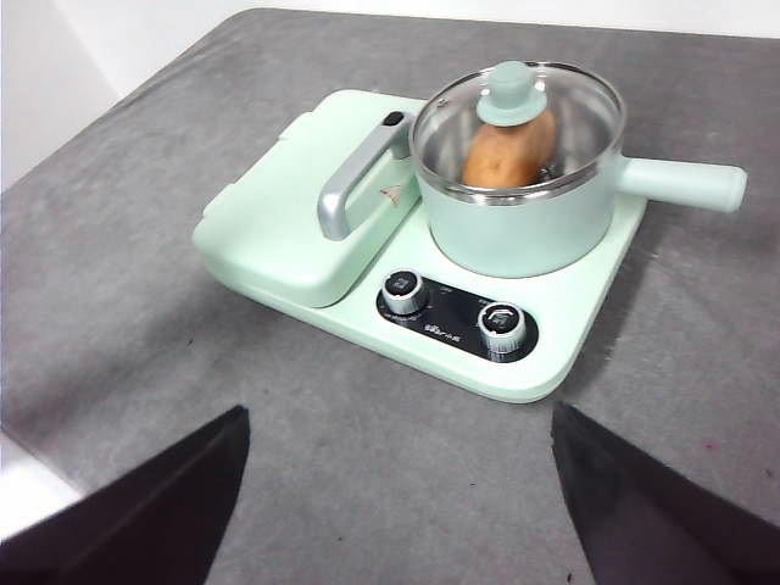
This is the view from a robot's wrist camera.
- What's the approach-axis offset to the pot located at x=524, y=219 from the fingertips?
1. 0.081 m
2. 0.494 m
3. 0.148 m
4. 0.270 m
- 4.
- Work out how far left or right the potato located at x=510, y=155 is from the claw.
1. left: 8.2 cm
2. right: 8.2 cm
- 2.
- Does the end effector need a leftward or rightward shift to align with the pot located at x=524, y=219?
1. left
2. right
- 2.
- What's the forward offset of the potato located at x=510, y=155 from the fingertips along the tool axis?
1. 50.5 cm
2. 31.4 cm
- 2.
